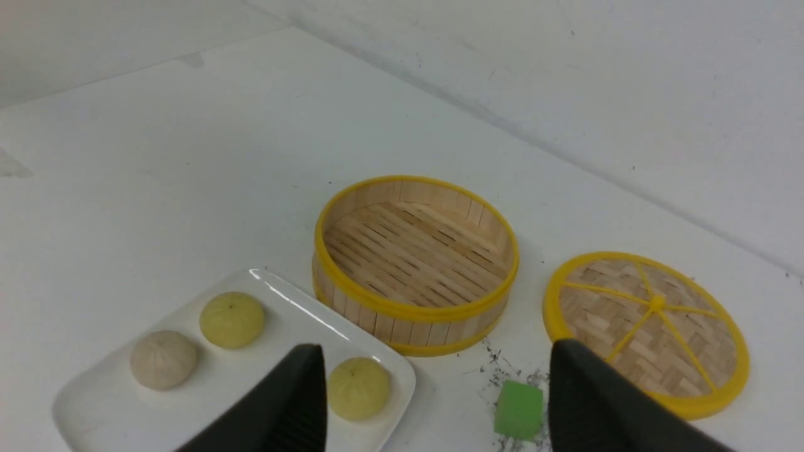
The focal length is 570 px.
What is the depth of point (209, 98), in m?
0.894
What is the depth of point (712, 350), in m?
0.595
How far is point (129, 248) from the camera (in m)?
0.626
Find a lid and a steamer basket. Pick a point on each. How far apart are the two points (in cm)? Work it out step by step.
Lid: pixel (647, 333), depth ≈ 59.2 cm
Steamer basket: pixel (402, 327), depth ≈ 54.6 cm
Gap in the image plane ≈ 25.2 cm
Depth gap = 59.2 - 54.6 = 4.6 cm
Distance = √(gap in the image plane² + depth gap²) = √(25.2² + 4.6²) = 25.6 cm
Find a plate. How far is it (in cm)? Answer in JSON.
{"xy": [87, 402], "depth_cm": 48.1}
